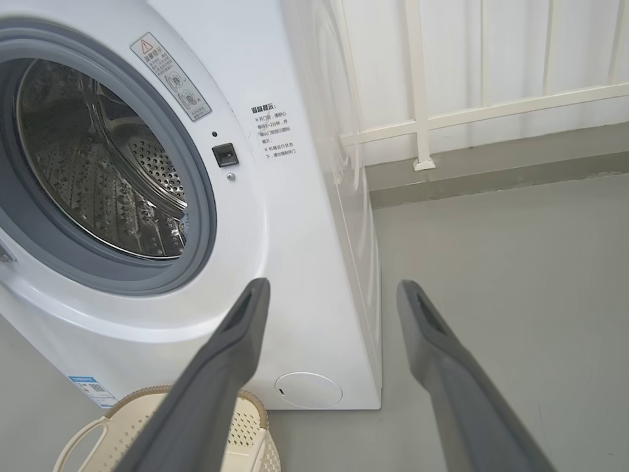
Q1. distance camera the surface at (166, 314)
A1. ~18.4 inches

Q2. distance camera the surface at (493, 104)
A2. ~39.0 inches

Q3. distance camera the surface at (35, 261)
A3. ~17.8 inches

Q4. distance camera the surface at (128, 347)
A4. ~19.5 inches

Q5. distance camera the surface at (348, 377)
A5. ~17.8 inches

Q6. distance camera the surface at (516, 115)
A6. ~40.7 inches

